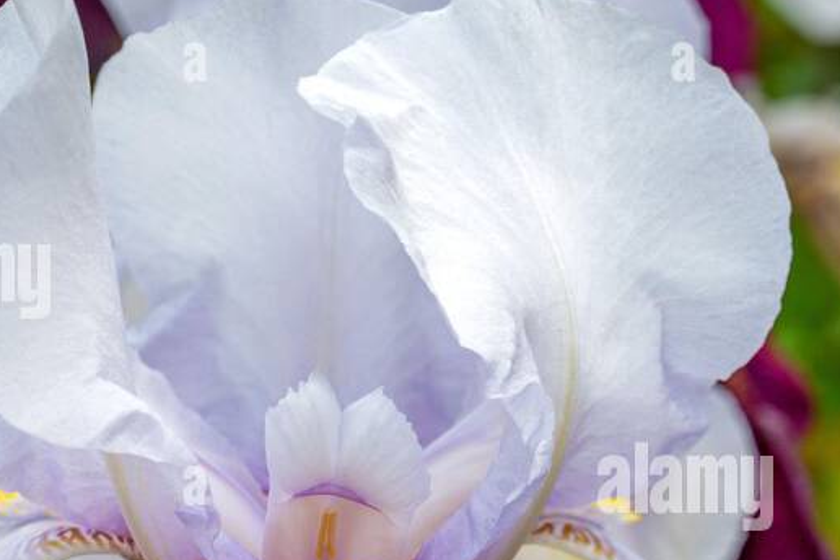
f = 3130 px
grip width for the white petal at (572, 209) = 2.0 in
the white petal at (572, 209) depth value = 13.3 in
